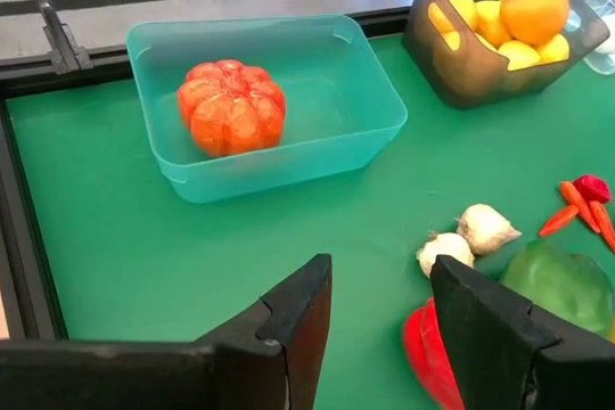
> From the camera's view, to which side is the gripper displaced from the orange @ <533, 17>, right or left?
left
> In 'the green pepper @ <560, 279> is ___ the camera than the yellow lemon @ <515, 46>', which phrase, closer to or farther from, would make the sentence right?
closer to
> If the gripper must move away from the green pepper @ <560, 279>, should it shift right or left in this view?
left
